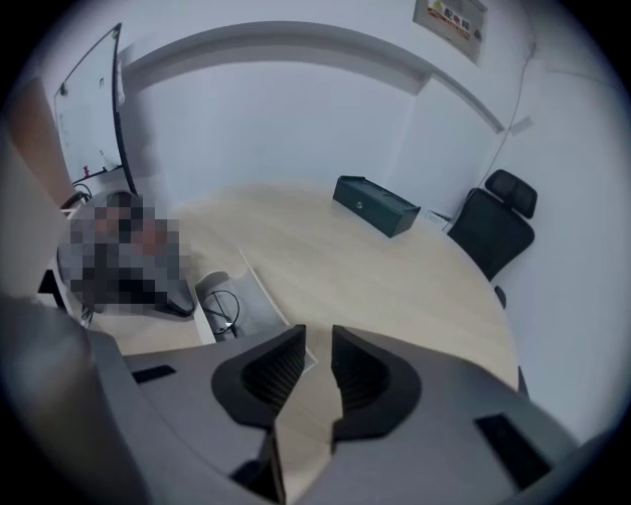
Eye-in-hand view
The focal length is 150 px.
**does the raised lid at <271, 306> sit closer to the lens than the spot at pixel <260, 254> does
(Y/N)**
Y

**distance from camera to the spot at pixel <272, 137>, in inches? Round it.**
27 inches

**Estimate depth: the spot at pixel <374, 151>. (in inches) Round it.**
30 inches

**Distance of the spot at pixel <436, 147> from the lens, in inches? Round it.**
25 inches

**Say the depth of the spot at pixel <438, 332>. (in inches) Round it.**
8 inches

